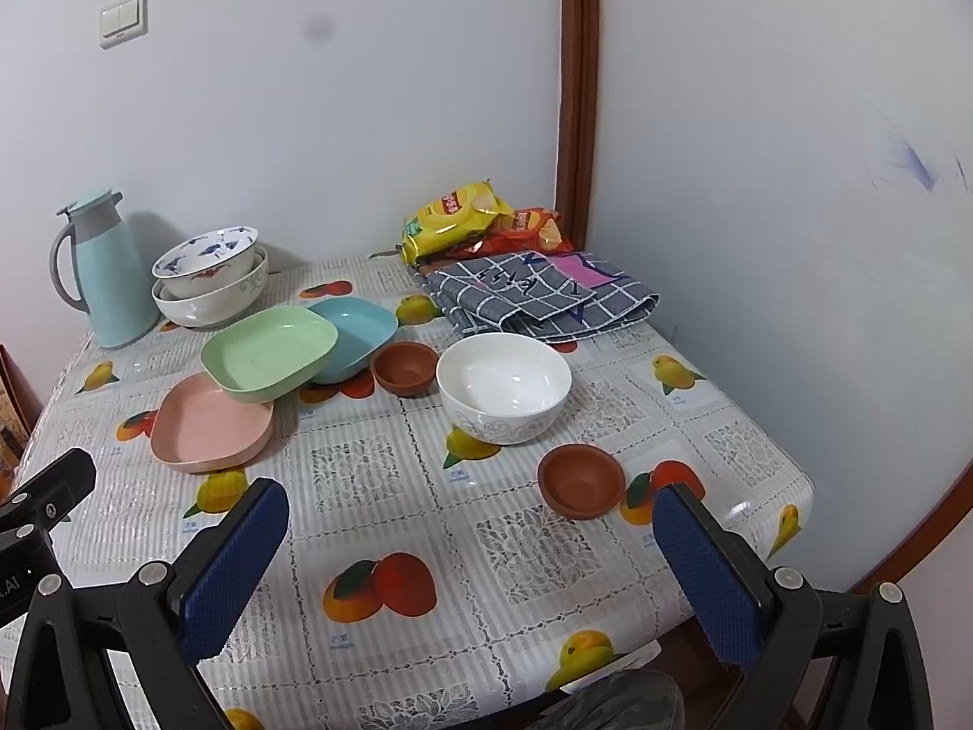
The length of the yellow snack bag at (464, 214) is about 17 cm.
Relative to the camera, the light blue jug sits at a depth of 47 cm.
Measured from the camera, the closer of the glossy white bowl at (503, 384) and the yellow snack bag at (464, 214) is the glossy white bowl.
